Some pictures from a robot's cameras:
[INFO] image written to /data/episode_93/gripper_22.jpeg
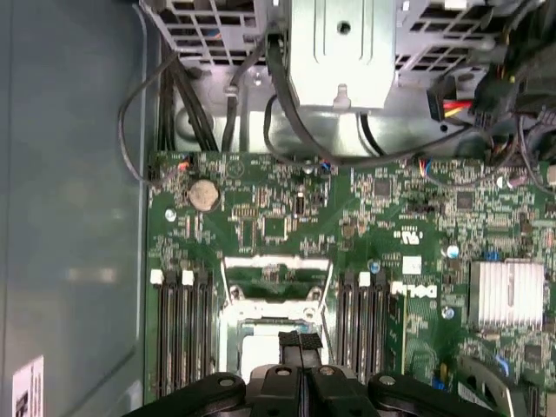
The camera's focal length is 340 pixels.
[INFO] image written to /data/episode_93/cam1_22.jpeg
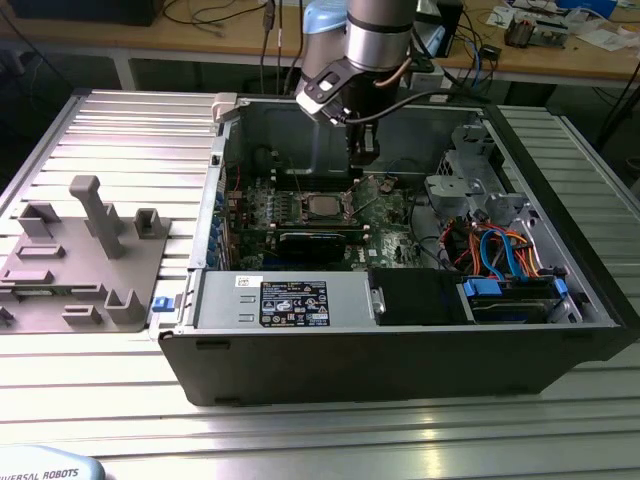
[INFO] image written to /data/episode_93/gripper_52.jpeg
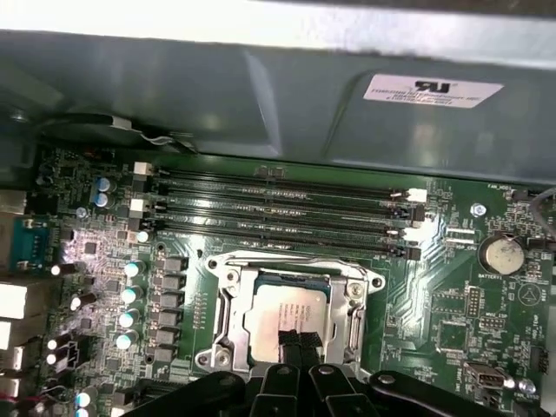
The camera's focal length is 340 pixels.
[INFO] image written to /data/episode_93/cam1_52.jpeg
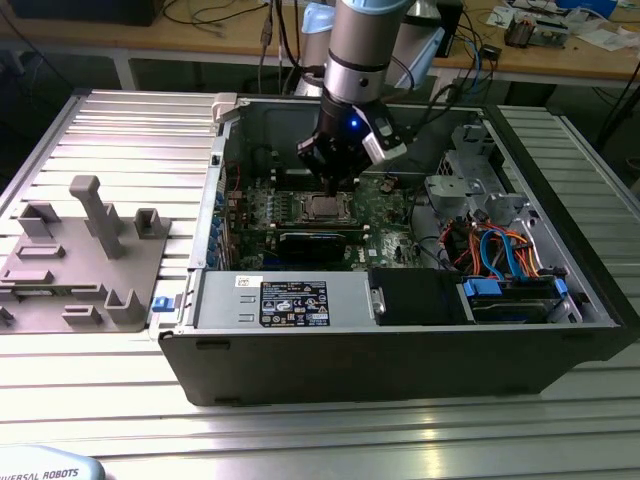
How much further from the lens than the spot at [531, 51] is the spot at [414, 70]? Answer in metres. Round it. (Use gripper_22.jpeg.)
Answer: 0.08 m.
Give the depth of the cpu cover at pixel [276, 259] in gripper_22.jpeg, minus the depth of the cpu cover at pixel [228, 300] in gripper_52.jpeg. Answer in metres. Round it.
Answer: 0.04 m.
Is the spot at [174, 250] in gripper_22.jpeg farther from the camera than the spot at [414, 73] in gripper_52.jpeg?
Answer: Yes.
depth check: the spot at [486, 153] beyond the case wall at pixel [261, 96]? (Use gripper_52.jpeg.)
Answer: Yes.
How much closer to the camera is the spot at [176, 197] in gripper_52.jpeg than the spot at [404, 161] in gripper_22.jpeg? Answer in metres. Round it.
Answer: 0.04 m.
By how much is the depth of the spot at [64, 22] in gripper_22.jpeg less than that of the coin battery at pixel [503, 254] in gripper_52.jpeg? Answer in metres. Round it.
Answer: 0.04 m.
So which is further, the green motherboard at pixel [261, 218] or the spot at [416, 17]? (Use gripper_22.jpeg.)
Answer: The green motherboard at pixel [261, 218].
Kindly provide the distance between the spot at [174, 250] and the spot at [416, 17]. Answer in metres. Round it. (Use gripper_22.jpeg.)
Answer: 0.20 m.
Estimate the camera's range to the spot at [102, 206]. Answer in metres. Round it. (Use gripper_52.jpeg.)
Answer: 0.20 m.
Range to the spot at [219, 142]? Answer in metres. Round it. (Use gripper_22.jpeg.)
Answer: 0.25 m.
